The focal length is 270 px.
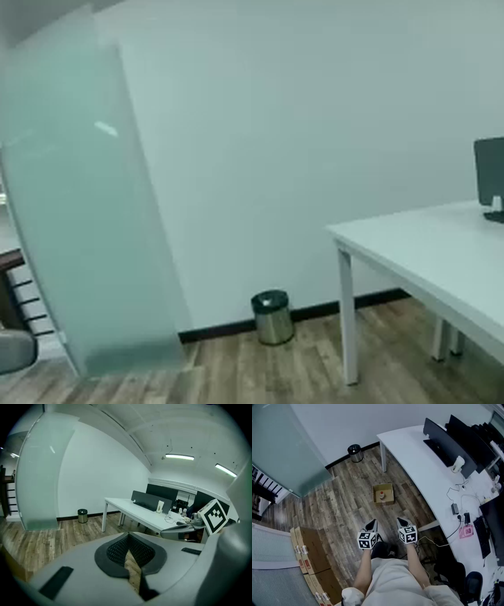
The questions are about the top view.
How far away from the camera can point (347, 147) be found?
1.731m

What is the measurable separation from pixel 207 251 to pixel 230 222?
0.244 m

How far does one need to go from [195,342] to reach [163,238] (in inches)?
30.75

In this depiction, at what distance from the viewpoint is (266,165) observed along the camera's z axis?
1.730 meters

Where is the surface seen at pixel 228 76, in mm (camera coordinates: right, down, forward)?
(-137, -800, 1721)

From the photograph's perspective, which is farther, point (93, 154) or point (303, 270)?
point (303, 270)

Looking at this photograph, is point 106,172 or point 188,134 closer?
point 106,172

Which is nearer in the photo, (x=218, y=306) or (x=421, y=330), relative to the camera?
(x=421, y=330)

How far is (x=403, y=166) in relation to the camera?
1.736m

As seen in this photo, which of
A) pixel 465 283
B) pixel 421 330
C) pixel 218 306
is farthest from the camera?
pixel 218 306

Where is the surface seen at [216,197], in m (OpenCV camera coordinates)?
(-0.225, -0.032, 1.730)

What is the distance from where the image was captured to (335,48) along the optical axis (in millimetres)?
1723

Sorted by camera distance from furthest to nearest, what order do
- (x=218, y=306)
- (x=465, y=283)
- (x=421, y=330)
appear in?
(x=218, y=306) → (x=421, y=330) → (x=465, y=283)

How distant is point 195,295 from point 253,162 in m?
0.972

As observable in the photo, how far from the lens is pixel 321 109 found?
172.7 cm

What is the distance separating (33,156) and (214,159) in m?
1.154

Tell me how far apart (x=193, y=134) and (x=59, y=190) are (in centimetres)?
88.6

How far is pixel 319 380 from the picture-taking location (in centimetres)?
112.6

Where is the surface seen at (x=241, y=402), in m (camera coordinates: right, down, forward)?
(-0.041, 0.948, 1.046)

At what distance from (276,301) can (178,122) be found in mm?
1285

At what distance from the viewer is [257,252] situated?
5.709 ft

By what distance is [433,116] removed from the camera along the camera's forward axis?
1732 mm

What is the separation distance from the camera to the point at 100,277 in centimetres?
143.9
